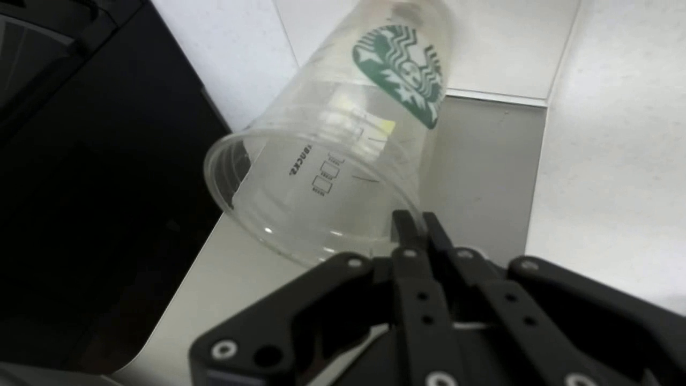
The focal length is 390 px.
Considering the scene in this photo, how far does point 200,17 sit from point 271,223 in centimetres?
22.6

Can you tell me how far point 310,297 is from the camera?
0.103 metres

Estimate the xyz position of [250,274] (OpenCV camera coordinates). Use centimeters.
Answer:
(-5.5, 4.6, 22.7)

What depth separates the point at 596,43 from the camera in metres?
0.227

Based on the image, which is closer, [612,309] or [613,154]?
[612,309]

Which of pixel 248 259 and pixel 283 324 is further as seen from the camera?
pixel 248 259

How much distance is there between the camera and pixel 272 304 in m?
0.100

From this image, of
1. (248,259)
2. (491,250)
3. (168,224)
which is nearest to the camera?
(491,250)

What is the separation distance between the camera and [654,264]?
1.252 ft

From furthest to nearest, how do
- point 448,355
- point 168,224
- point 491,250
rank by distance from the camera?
point 168,224
point 491,250
point 448,355

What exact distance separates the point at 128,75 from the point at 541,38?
0.306m

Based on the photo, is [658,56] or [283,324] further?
[658,56]

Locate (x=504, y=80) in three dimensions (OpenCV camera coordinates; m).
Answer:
(0.100, -0.072, 0.247)

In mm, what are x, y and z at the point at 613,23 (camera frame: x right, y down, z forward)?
(146, -93, 214)

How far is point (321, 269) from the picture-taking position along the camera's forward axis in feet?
0.384

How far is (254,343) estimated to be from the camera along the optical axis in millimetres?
87

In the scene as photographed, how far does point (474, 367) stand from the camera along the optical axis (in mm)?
83

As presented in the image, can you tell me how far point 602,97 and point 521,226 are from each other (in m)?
0.115

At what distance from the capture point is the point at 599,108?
26.1 centimetres

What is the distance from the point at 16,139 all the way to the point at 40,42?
3.16 inches

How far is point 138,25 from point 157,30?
1.9 centimetres

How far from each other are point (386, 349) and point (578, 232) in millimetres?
365

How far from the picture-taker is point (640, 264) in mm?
389
